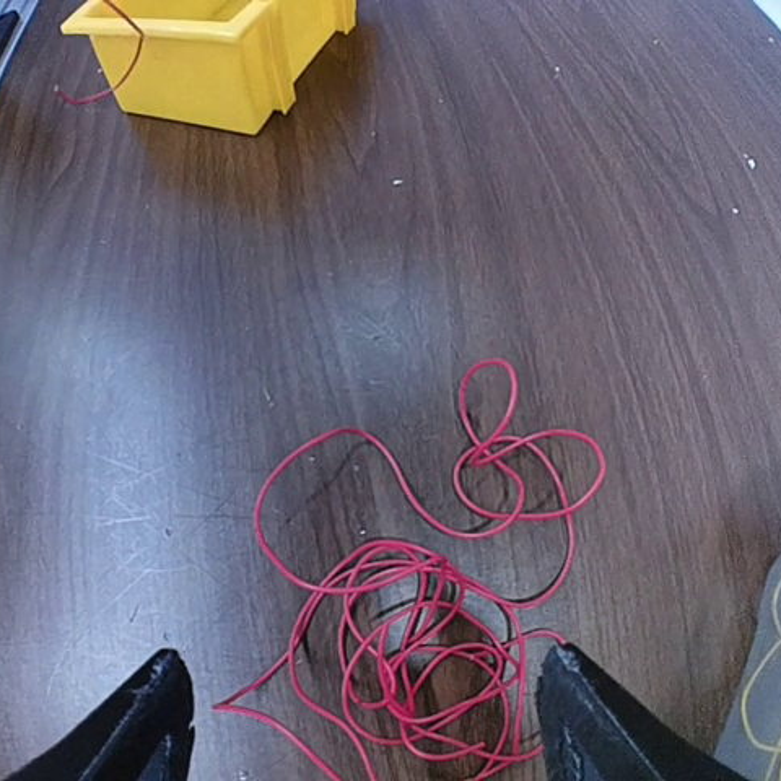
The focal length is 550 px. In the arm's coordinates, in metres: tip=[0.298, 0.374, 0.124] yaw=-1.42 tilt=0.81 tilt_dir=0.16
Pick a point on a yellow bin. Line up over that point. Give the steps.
Yellow bin: at (222, 64)
Where the gripper would land: (371, 644)
Error right in the image: about -0.067 m
Error up in the image: about 0.252 m
Image right, in the arm's axes = (cos(yaw), sin(yaw)) = (cos(-1.42), sin(-1.42)) = (0.150, -0.989)
Image up, in the arm's axes = (-sin(yaw), cos(yaw)) = (0.989, 0.150)
Move = error right * image right + error up * image up = -0.067 * (0.150, -0.989) + 0.252 * (0.989, 0.150) = (0.239, 0.104) m
Target = tip + move = (0.298, 0.374) + (0.239, 0.104) = (0.537, 0.478) m
Distance to move = sqrt(0.239^2 + 0.104^2) = 0.261 m
Lined up before moving (within 0.02 m)? 0.261 >= 0.02, so no
